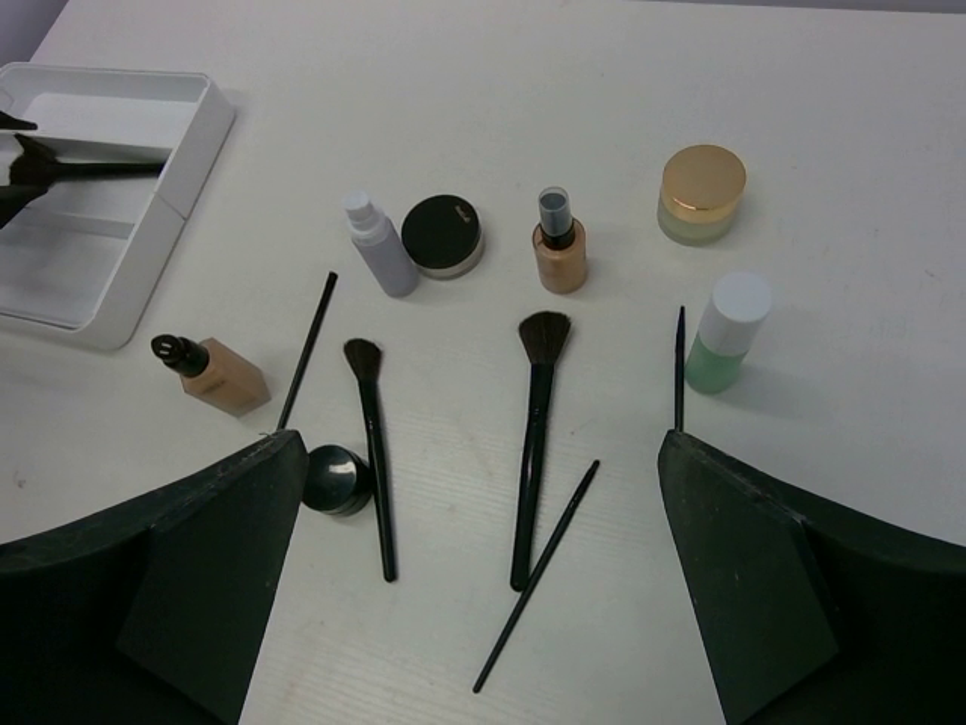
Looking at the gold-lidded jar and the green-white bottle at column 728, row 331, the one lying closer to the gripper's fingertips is the green-white bottle.
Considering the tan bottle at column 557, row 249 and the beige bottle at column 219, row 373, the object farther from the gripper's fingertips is the beige bottle.
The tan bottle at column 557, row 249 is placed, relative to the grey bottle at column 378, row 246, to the right in this shot.
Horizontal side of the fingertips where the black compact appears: left
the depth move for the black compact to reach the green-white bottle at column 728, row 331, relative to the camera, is closer
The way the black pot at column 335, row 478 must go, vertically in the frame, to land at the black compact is up.
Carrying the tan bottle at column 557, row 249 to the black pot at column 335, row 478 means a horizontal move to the left in the frame.
